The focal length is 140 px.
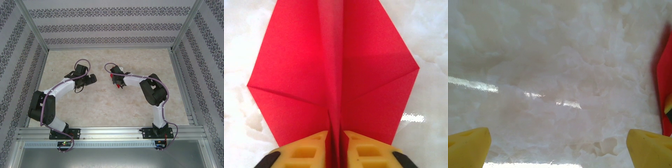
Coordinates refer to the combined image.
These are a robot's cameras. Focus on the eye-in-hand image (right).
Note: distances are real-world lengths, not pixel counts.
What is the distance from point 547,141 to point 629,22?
205 millimetres

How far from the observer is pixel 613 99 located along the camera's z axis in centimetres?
19.7

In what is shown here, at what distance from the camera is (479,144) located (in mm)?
82

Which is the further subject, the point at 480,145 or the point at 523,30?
the point at 523,30

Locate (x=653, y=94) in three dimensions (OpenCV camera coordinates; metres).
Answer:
(0.158, 0.016, 0.223)

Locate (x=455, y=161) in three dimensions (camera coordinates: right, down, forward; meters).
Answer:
(-0.048, 0.036, 0.064)

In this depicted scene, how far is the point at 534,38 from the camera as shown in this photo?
159mm

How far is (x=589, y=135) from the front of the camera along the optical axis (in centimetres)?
18.6

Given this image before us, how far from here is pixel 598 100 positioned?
189mm

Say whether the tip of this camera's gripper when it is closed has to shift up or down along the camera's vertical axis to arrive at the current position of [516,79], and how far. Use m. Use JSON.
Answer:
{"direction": "up", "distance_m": 0.040}

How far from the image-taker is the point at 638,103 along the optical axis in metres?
0.21

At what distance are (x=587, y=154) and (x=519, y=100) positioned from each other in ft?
0.39

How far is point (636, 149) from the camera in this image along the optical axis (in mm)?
84

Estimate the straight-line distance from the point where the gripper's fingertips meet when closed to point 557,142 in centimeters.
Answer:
8.6

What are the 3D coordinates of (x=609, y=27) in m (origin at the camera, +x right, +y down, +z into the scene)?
(0.072, -0.080, 0.191)

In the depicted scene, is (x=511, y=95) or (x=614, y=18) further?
(x=614, y=18)

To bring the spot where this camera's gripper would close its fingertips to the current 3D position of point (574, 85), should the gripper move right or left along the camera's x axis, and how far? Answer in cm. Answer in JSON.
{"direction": "right", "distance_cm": 2.0}

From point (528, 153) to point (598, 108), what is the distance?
0.11m

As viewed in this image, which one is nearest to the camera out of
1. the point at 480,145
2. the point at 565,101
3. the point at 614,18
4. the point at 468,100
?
the point at 480,145

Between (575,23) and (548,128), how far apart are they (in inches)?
5.38

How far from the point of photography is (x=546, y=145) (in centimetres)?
16.7

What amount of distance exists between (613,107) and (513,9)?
180 millimetres

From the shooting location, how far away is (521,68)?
156 mm

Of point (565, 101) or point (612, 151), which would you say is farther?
point (612, 151)

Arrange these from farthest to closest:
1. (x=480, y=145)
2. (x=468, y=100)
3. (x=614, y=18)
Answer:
(x=614, y=18) → (x=468, y=100) → (x=480, y=145)

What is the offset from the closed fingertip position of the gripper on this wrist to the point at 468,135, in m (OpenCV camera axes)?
(-0.053, -0.005, -0.015)

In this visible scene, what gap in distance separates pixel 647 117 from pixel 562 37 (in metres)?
0.18
